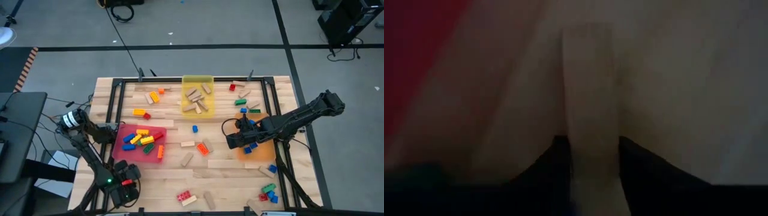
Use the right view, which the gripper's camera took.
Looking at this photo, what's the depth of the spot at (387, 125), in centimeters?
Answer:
10.4 centimeters.
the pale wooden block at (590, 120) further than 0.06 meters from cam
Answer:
Yep.
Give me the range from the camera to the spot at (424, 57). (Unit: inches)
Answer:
4.0 inches.
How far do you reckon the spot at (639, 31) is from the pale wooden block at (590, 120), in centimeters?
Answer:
5.5 centimeters.
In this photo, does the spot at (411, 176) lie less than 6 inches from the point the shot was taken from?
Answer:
Yep.
